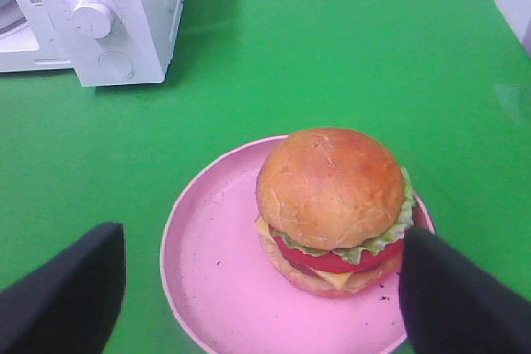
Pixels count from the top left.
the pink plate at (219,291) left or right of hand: left
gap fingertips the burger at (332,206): 8.2 inches
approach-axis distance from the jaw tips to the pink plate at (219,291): 8.3 inches
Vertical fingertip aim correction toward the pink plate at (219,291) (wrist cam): down
